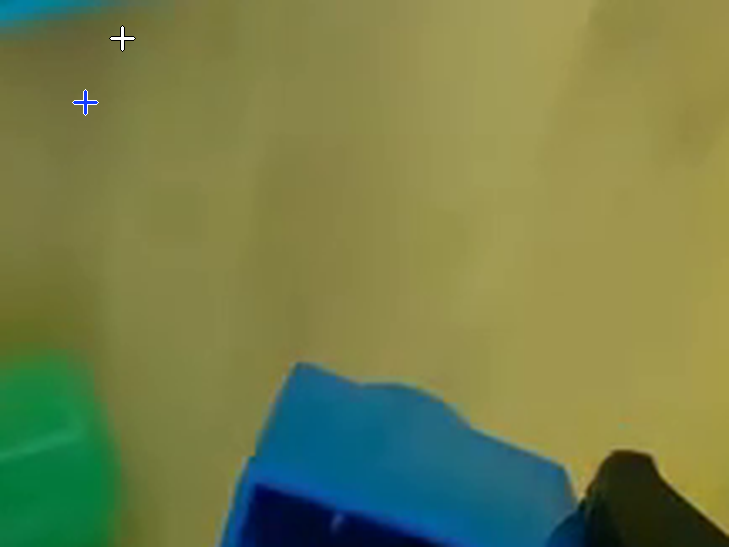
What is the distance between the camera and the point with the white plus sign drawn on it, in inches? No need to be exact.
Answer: 6
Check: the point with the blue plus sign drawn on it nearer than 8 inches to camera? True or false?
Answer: True
